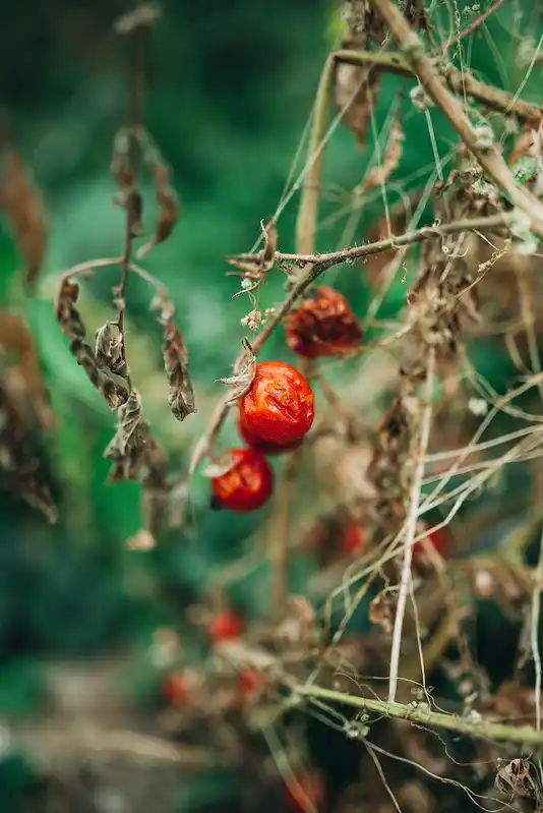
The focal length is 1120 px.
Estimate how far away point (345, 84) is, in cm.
37.4
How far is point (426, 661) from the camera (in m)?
0.421
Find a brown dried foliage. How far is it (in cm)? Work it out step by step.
Pixel: (177, 368)
Opposite edges: (167, 306), (184, 418)
Size in the image = sqrt((184 - 167)**2 + (418 - 306)**2) = 113 px
True size ~ 3.4 cm
Distance from the camera = focal length * true size / size in the image = 1120 * 3.4 / 113 = 33.7 cm
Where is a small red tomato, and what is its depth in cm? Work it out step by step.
Pixel: (278, 404)
Opposite edges: (277, 444), (280, 361)
Size in the image = sqrt((280 - 277)**2 + (444 - 361)**2) = 83 px
True size ~ 2.5 cm
Distance from the camera = focal length * true size / size in the image = 1120 * 2.5 / 83 = 33.7 cm
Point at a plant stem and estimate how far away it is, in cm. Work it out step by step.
Pixel: (307, 283)
Opposite edges: (188, 472), (502, 213)
Size in the image = sqrt((502 - 188)**2 + (472 - 213)**2) = 407 px
True size ~ 11.6 cm
Distance from the camera = focal length * true size / size in the image = 1120 * 11.6 / 407 = 31.9 cm
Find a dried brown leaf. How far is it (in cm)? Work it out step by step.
Pixel: (83, 348)
Opposite edges: (62, 281), (116, 408)
Size in the image = sqrt((116 - 62)**2 + (408 - 281)**2) = 138 px
True size ~ 4.2 cm
Distance from the camera = focal length * true size / size in the image = 1120 * 4.2 / 138 = 34.1 cm
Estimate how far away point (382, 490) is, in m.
0.399
